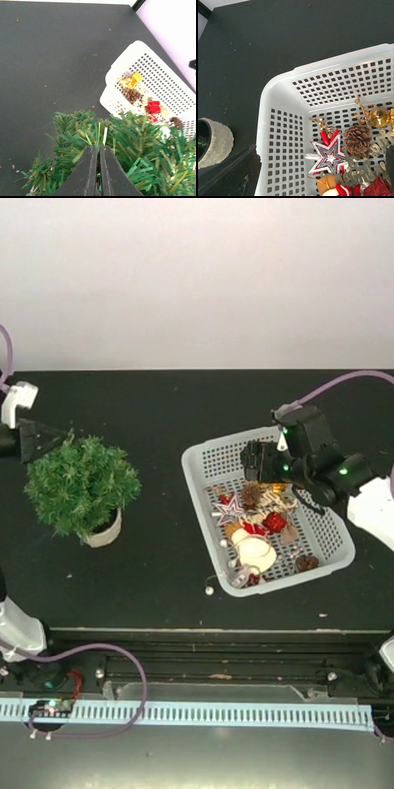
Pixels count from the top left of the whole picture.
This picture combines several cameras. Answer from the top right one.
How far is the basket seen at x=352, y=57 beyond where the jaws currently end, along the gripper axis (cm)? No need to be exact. ~15 cm
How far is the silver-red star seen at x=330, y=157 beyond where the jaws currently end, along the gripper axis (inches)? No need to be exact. ~5 in
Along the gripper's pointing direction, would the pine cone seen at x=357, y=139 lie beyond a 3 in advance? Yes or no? yes
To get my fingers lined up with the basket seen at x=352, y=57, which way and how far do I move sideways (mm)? 42 mm to the right
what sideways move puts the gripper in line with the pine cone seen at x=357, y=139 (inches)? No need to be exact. 2 in to the right
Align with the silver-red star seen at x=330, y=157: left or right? right
